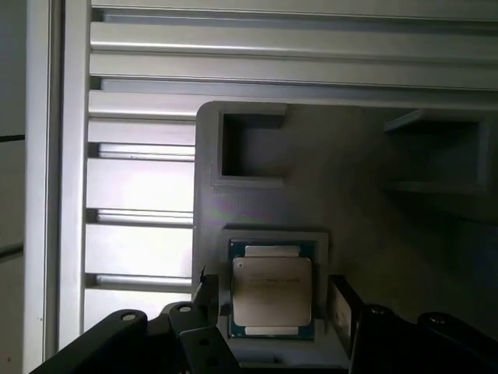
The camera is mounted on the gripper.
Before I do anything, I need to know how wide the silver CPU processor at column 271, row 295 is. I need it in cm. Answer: 4.2
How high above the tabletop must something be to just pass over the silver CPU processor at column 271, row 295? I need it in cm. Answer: 2.2
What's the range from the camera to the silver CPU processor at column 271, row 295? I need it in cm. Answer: 16.3
